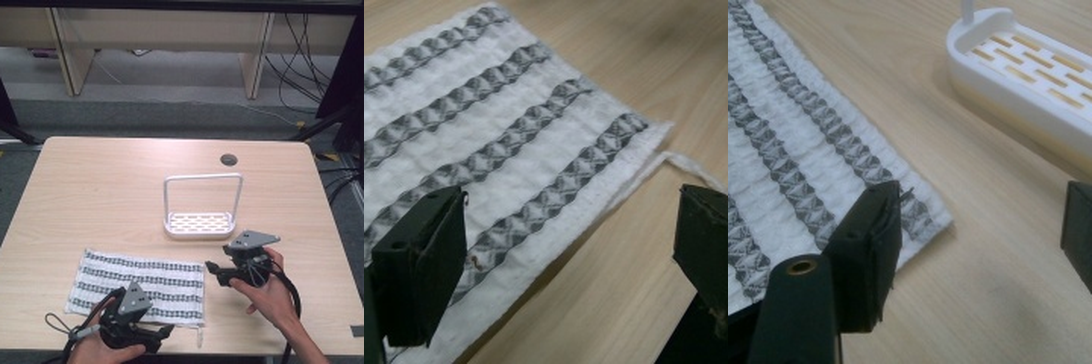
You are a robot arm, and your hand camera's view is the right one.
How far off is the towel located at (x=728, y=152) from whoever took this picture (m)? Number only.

0.200

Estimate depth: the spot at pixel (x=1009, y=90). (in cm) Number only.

16.9

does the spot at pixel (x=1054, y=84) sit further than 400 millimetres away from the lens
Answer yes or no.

no

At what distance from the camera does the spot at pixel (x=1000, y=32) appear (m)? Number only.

0.213

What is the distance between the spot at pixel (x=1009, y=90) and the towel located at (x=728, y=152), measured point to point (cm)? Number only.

16.0

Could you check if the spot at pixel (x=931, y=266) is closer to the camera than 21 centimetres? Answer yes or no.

yes

